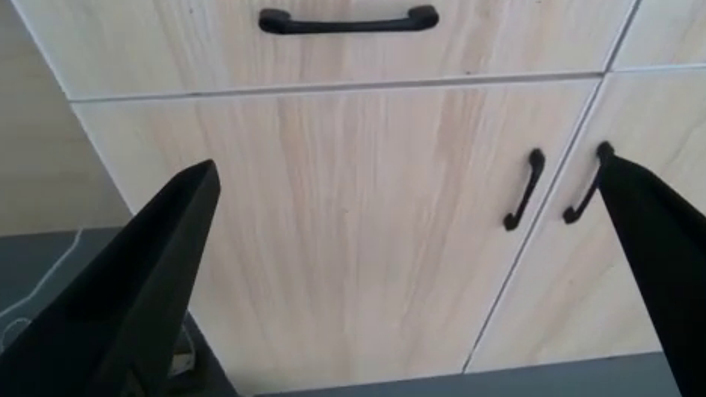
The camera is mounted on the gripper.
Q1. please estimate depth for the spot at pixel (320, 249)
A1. 64.7 cm.

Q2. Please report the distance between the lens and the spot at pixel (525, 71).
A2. 42.0 cm.

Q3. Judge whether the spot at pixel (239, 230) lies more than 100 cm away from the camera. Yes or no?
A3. No.

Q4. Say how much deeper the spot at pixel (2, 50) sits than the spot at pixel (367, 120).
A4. 50.9 cm.

